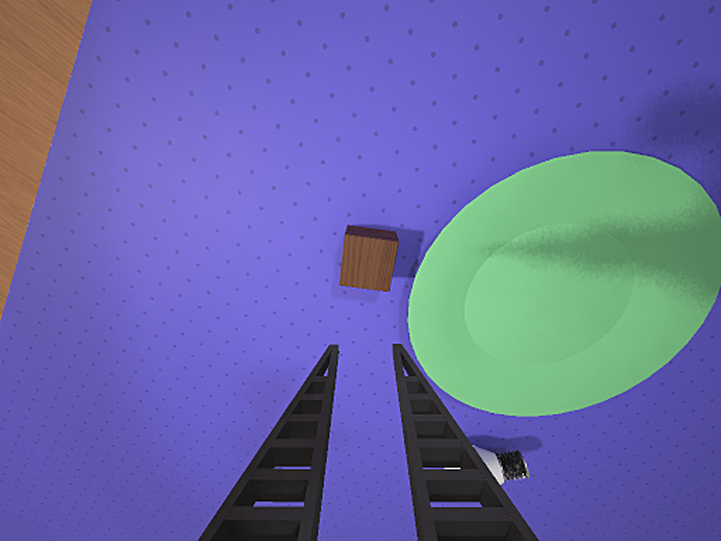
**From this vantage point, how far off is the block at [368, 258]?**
208 mm.

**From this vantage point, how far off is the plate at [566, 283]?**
238 mm.

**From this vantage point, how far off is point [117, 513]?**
407 mm.

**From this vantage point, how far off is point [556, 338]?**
261 mm.

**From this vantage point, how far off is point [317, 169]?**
212 mm.

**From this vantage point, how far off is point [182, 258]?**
244 mm.

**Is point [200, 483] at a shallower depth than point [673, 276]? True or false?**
false

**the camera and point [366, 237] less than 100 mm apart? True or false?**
false

